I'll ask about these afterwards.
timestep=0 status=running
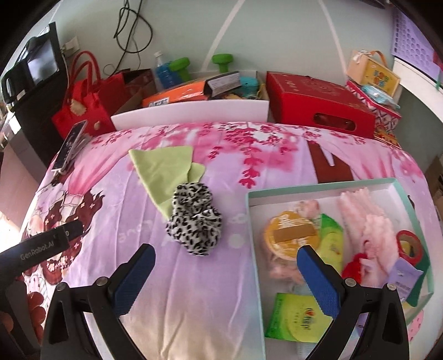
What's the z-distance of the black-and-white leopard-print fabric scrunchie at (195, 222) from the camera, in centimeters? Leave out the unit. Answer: 16.0
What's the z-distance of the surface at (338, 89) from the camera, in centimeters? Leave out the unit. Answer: 41.6
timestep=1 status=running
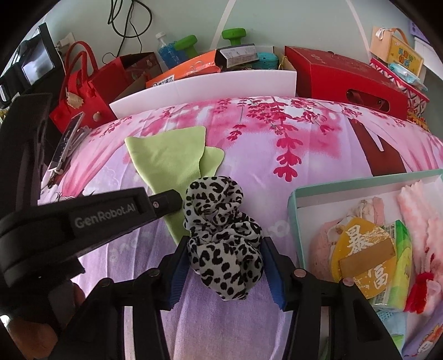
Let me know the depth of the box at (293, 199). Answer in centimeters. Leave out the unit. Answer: 11.1
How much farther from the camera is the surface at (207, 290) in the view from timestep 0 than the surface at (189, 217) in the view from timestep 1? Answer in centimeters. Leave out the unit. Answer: 4.4
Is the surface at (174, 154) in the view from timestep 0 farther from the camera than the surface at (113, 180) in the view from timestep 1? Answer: yes
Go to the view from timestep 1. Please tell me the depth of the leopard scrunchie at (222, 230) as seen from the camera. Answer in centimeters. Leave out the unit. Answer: 11.7
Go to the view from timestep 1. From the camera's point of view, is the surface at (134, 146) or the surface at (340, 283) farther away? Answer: surface at (134, 146)
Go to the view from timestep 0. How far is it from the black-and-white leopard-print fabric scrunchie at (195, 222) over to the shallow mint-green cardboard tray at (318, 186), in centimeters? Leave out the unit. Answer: 15.9
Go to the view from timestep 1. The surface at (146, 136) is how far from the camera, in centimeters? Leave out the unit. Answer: 23.0
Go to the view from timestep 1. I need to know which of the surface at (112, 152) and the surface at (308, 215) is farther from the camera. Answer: surface at (112, 152)
